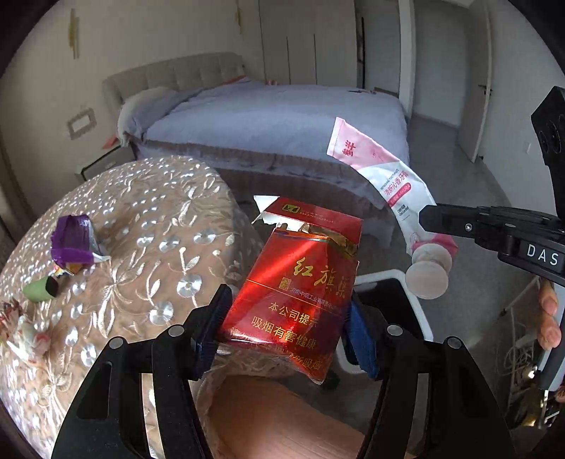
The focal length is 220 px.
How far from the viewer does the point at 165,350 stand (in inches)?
2.38

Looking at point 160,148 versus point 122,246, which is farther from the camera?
point 160,148

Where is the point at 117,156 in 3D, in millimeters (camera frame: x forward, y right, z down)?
(1171, -1216, -583)

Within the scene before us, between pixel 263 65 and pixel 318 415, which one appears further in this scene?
pixel 263 65

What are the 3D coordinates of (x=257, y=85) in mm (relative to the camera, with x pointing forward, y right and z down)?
(2141, -308, -1807)

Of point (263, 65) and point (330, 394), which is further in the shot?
point (263, 65)

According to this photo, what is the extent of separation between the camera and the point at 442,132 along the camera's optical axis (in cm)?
240.8

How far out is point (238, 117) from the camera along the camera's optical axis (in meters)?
0.860

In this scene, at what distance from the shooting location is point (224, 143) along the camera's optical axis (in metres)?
0.917

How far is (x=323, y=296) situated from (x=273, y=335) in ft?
0.087

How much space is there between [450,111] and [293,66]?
2811 millimetres

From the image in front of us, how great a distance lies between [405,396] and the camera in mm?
42

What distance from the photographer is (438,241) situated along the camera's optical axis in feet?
0.401

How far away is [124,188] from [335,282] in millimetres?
428

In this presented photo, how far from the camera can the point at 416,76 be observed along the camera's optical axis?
2421 millimetres

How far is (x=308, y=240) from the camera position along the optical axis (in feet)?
0.330

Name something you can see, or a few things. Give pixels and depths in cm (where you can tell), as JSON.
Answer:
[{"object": "purple wrapper", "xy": [72, 244]}, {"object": "round table", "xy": [148, 219], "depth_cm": 25.1}, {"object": "red cigarette pack", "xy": [300, 282], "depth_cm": 9.0}]

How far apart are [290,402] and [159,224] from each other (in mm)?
273
